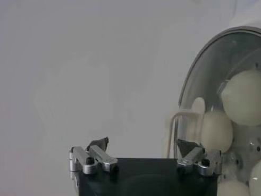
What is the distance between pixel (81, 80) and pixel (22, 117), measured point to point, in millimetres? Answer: 192 mm
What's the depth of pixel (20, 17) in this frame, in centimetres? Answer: 46.7 cm
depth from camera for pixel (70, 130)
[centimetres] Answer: 50.6 cm
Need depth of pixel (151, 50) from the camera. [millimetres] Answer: 508 mm
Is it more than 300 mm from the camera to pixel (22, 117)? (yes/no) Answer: yes
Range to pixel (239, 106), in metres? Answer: 0.240 m
